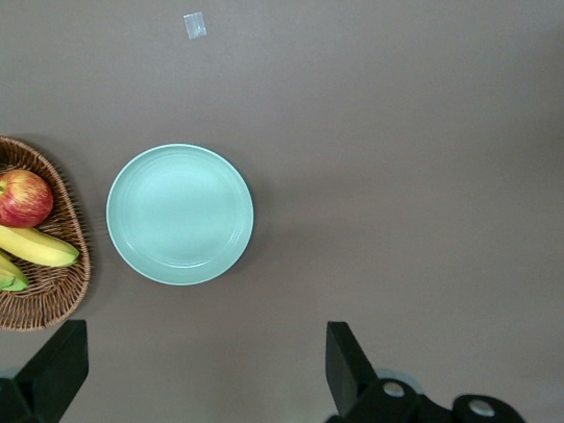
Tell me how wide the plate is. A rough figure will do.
About 20 centimetres.

